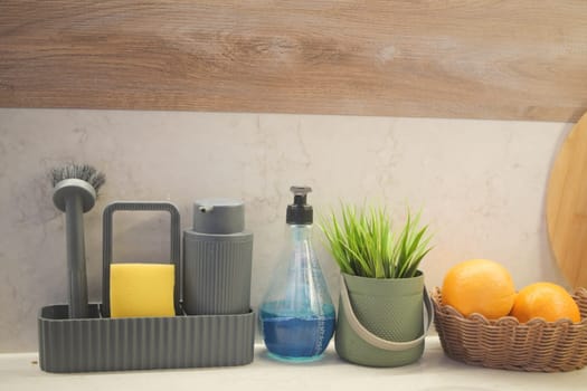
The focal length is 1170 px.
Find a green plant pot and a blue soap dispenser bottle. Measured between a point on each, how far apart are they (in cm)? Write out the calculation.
Green plant pot: pixel (381, 321), depth ≈ 136.1 cm
Blue soap dispenser bottle: pixel (297, 294), depth ≈ 137.9 cm
Offset in the image plane ≈ 10.2 cm
Depth offset = 137.9 − 136.1 = 1.8 cm
Straight-line distance = √(offset in the image plane² + depth offset²) = √(10.2² + 1.8²) = 10.4 cm
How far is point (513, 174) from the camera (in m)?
1.518
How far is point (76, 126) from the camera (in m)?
1.389
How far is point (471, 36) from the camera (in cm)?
147.6
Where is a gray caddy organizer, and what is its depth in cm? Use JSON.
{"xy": [141, 332], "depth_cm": 132.0}
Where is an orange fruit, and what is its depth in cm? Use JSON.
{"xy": [545, 304], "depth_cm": 137.8}
